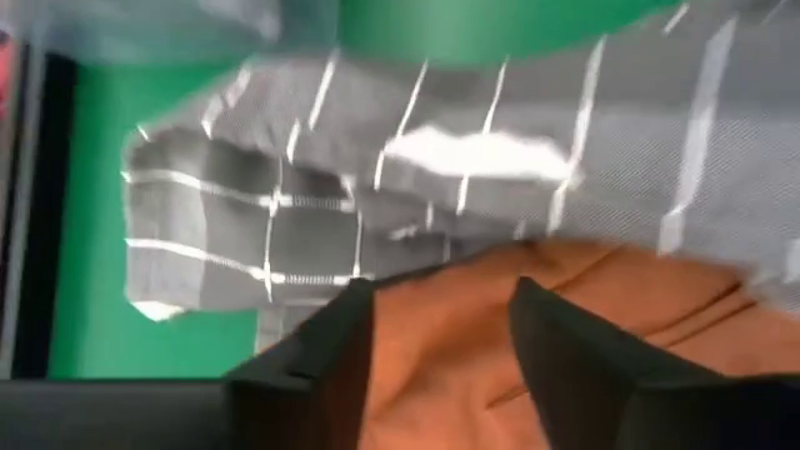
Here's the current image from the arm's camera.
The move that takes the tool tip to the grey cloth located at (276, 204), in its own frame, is 5 cm to the left, 2 cm up and 4 cm forward.
